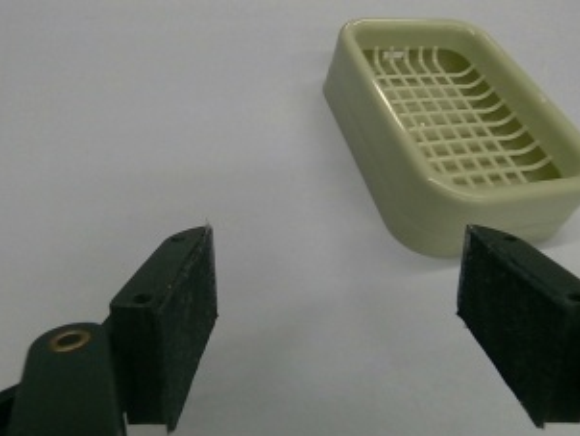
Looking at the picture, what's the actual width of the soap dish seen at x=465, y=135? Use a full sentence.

The width across the soap dish seen at x=465, y=135 works out to 5.1 inches.

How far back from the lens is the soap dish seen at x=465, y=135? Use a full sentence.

The distance between the lens and the soap dish seen at x=465, y=135 is 7.5 inches.

